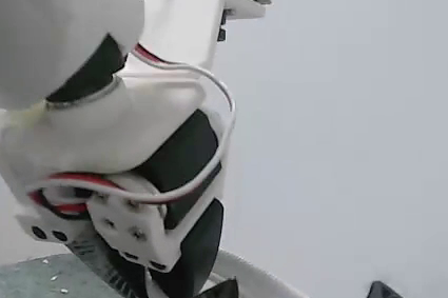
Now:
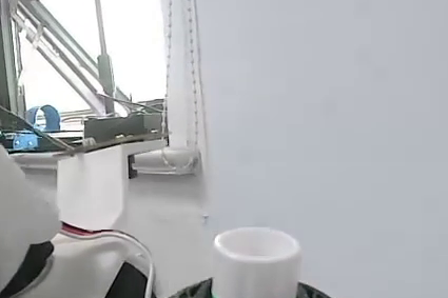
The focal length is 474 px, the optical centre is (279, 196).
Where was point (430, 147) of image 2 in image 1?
[417, 124]
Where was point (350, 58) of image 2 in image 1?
[360, 18]
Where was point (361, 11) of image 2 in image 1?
out of view
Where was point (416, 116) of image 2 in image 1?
[412, 90]
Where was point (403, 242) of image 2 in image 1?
[366, 212]
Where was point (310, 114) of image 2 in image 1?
[305, 66]
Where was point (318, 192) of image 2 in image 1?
[294, 146]
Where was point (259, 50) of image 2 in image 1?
out of view
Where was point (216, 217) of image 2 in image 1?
hidden
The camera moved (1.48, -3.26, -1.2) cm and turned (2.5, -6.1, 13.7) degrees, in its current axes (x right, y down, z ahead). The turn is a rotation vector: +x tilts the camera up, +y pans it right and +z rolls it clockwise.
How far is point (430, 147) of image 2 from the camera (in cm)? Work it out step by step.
Match in image 1: (417, 124)
Lens distortion: small
Corrected for the turn = (417, 124) rotated by (-2.5, 6.1, -13.7) degrees = (453, 105)
Parallax in y = 105 − 147 = -42 px
Pixels from centre = 105 − 196 = -91 px
Depth = (focal length × move down − pixels from centre × move ahead) / parallax = (474 × (-3.26) − (-91) × (-1.2)) / (-42) = (-1545.24 − 109.2) / (-42) = -1654.44 / (-42) = 39.4 cm
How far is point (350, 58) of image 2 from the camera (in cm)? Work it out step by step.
Match in image 1: (360, 18)
Lens distortion: small
Corrected for the turn = (360, 18) rotated by (-2.5, 6.1, -13.7) degrees = (368, 18)
Parallax in y = 18 − 58 = -40 px
Pixels from centre = 18 − 196 = -178 px
Depth = (focal length × move down − pixels from centre × move ahead) / parallax = (474 × (-3.26) − (-178) × (-1.2)) / (-40) = (-1545.24 − 213.6) / (-40) = -1758.84 / (-40) = 44.0 cm
